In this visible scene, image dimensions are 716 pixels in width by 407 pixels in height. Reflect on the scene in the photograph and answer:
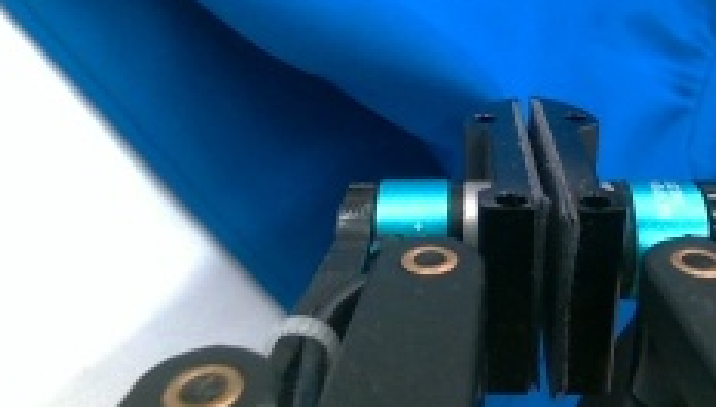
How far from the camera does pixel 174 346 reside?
13.7cm

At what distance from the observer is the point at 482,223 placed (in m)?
0.09

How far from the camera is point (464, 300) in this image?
70 mm

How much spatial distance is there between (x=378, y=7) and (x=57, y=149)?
0.07 meters

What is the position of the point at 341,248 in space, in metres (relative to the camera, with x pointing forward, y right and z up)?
(0.088, -0.002, -0.006)

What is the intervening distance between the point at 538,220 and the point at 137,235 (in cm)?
8.8

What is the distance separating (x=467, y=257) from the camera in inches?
3.01

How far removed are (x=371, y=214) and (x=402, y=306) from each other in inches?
0.96

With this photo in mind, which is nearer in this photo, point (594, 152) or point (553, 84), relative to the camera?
point (594, 152)

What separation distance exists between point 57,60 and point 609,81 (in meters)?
0.15

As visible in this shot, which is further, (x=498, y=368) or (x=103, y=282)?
(x=103, y=282)

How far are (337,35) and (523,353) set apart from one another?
7.9cm

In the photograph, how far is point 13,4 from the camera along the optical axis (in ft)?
0.50

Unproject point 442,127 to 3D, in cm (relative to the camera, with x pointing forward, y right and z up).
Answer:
(15.3, 2.0, 1.7)

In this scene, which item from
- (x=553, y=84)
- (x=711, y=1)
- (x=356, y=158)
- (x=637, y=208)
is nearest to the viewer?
(x=637, y=208)

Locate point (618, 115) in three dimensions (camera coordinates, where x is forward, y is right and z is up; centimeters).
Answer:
(18.9, 7.8, 2.6)

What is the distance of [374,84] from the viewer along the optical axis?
0.482 feet

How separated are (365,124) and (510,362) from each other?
0.09 m

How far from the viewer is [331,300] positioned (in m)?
0.08

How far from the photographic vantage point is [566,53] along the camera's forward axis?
19.7 cm

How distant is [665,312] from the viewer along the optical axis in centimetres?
6.8

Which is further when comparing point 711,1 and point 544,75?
point 711,1

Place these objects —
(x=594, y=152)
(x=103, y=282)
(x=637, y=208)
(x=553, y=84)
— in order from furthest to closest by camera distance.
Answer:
(x=553, y=84) → (x=103, y=282) → (x=594, y=152) → (x=637, y=208)
